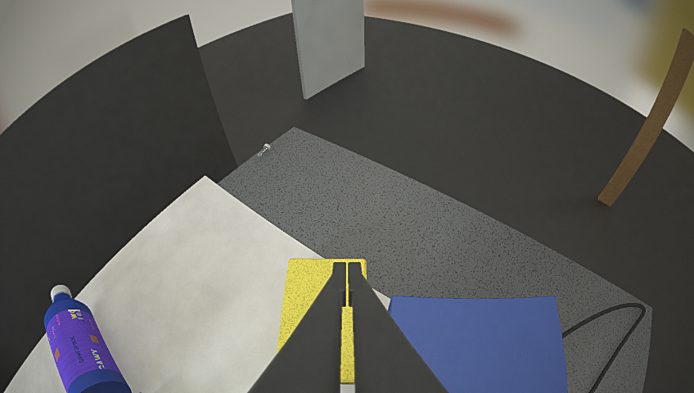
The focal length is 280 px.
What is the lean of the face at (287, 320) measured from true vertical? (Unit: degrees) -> 90
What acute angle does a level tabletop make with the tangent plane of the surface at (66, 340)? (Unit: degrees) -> 21
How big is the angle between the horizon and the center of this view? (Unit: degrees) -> 48
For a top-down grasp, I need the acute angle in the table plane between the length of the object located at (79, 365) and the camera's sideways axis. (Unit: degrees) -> 35
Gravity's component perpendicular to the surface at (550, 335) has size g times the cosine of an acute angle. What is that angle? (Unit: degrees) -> 0
